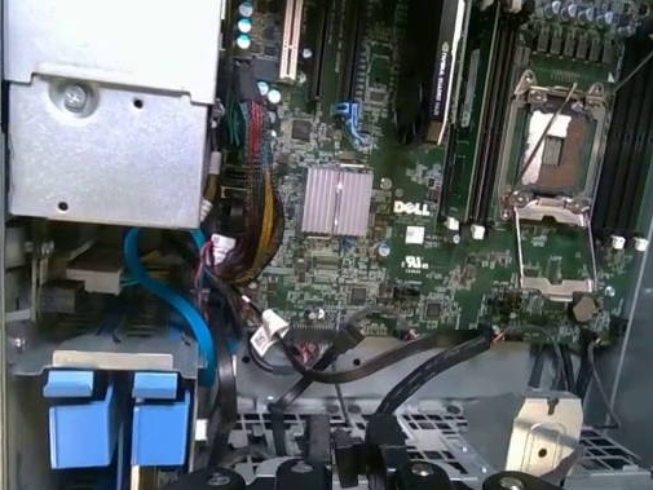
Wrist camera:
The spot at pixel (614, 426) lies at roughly 37.5 centimeters from the camera.
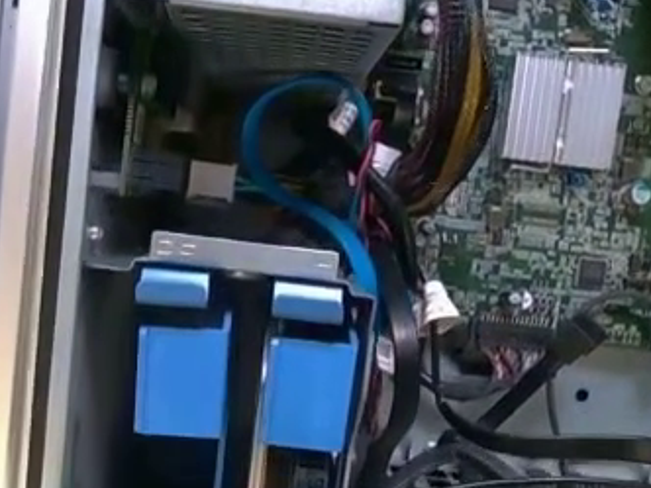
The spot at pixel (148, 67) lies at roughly 19.3 centimeters from the camera.
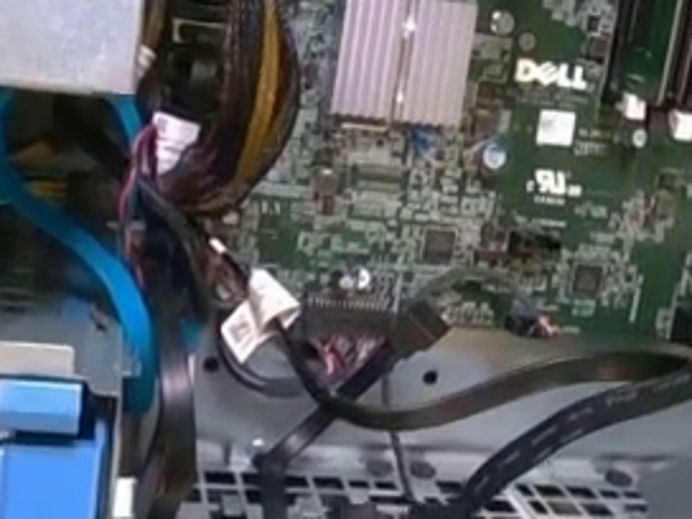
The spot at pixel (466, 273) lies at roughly 35.3 centimeters from the camera.
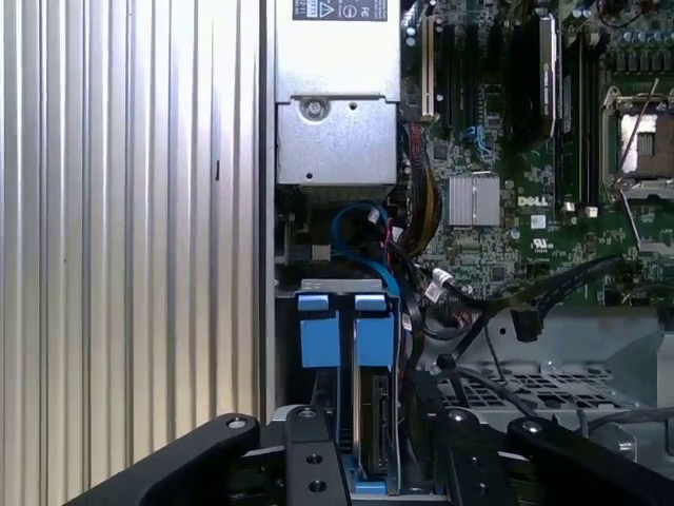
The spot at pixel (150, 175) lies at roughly 38.0 centimeters from the camera.
